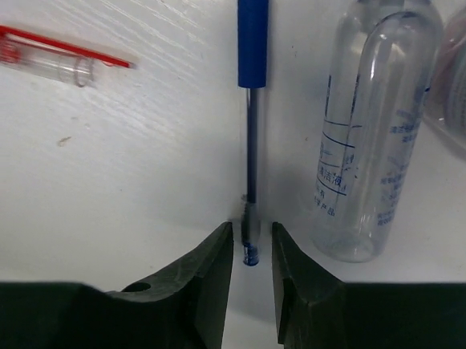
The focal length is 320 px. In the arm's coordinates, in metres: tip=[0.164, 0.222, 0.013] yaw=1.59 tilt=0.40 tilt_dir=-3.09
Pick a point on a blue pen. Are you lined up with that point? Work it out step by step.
Blue pen: at (252, 58)
Going straight down, the gripper lands at: (251, 230)
Offset right in the picture ≈ 0.001 m
Offset up in the picture ≈ 0.076 m
Picture right, in the arm's axes = (cos(yaw), sin(yaw)) = (cos(1.59), sin(1.59)) = (-0.019, 1.000)
Picture up, in the arm's axes = (-sin(yaw), cos(yaw)) = (-1.000, -0.019)
Move = offset right · picture right + offset up · picture up = 0.001 · (-0.019, 1.000) + 0.076 · (-1.000, -0.019) = (-0.076, 0.000) m
New position = tip + move = (0.164, 0.222) + (-0.076, 0.000) = (0.088, 0.222) m
Length of the move = √((-0.076)² + 0.000²) = 0.076 m
Lined up (within 0.02 m)? 0.076 ≥ 0.02, so no
